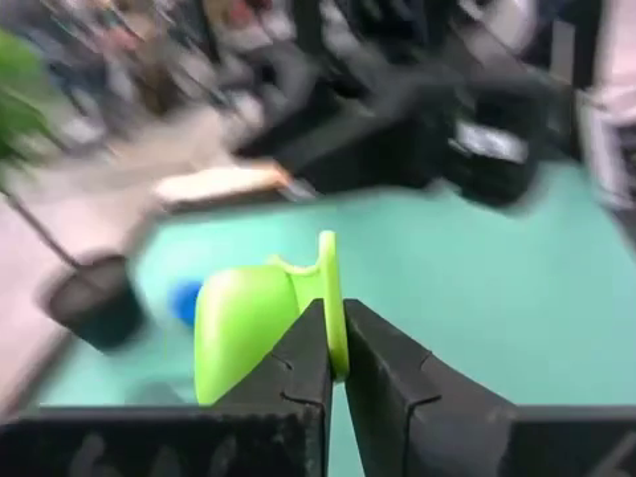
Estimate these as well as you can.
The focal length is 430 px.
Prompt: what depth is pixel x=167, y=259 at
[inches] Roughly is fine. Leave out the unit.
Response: 29

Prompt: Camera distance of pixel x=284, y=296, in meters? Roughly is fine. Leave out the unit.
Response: 0.12

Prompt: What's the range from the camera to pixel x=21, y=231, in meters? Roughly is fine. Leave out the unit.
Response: 3.46

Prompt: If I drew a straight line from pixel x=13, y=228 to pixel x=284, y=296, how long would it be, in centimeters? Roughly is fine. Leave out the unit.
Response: 432

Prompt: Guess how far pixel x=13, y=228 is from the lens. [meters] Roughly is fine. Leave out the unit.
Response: 3.55

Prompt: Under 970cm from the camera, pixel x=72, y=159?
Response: Yep.

